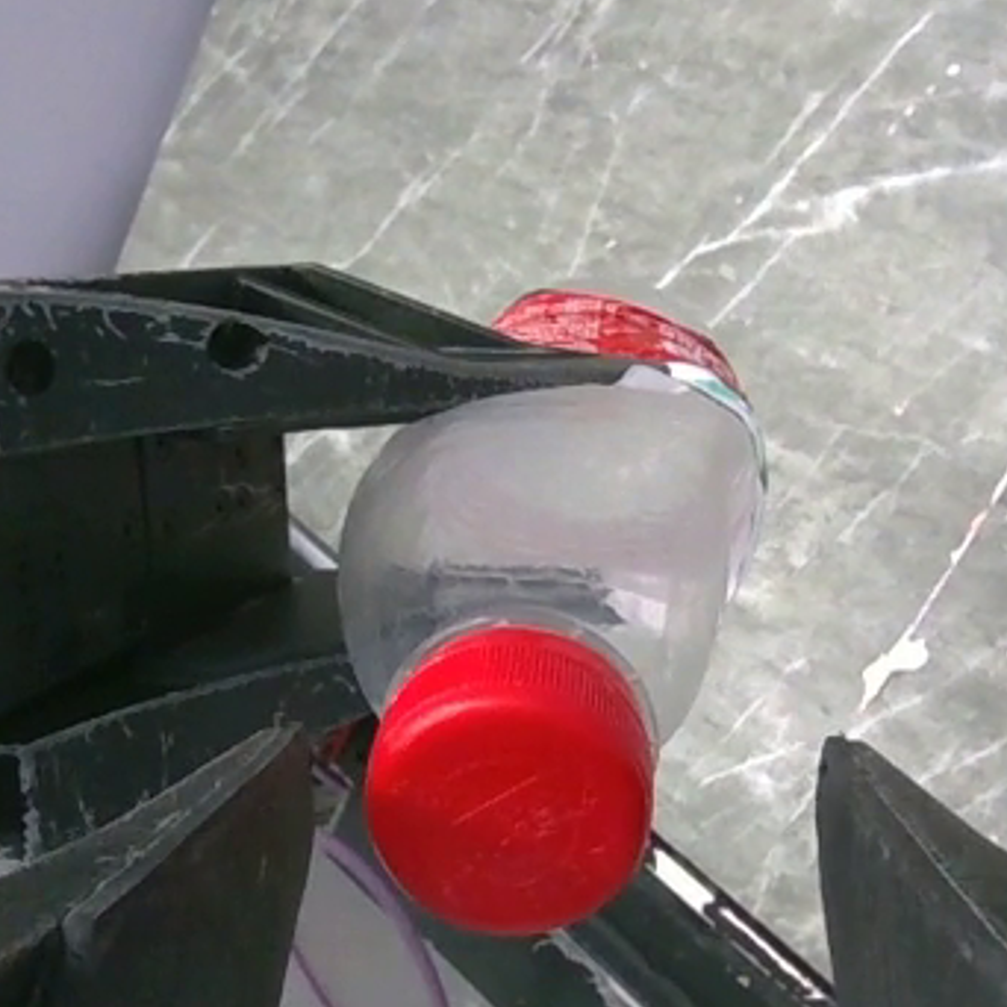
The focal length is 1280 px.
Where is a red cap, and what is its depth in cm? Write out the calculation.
Location: (510, 778)
Endpoints: (509, 625), (509, 934)
Size in the image = 934 - 625 = 309 px
Real size ≈ 3.4 cm
Distance from the camera = focal length × real size / size in the image = 1280 × 3.4 / 309 = 14.1 cm
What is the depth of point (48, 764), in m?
0.181
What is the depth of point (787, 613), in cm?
51.8
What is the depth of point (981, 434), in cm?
47.4
